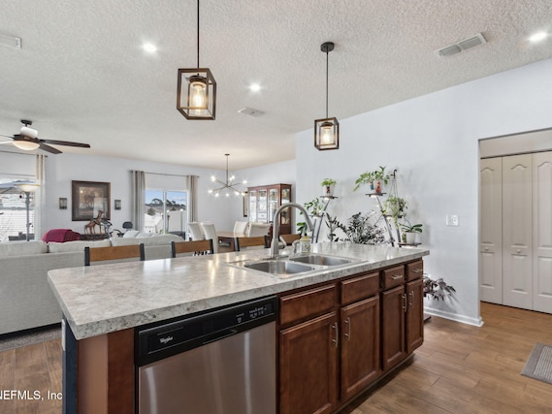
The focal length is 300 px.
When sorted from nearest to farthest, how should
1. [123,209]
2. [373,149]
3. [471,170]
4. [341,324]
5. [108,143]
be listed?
[341,324] < [471,170] < [373,149] < [108,143] < [123,209]

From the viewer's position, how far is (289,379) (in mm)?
1434

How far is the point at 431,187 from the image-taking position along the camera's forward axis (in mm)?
3638

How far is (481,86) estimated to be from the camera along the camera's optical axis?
329 centimetres

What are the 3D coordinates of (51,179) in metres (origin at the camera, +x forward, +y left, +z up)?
(6.58, 5.09, 0.62)

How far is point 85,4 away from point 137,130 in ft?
10.5

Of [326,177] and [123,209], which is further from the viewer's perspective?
[123,209]

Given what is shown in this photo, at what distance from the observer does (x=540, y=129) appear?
2949 mm

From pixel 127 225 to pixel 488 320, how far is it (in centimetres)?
721

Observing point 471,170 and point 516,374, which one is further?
point 471,170

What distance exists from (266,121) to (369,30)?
2.43 m

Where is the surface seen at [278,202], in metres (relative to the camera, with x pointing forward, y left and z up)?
(7.48, -0.07, 0.12)

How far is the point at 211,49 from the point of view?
8.62 ft

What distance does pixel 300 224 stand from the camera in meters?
4.58

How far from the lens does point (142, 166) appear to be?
25.9ft

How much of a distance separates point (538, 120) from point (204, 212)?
7.82 metres

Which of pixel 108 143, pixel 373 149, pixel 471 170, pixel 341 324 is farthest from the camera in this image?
pixel 108 143

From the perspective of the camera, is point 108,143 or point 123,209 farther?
point 123,209

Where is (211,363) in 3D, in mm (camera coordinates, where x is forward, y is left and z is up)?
(1123, 248, -594)

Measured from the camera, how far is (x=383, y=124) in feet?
13.5

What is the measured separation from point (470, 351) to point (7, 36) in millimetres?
4702

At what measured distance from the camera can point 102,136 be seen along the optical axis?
5.34 m

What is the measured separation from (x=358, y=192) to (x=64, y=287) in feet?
12.4
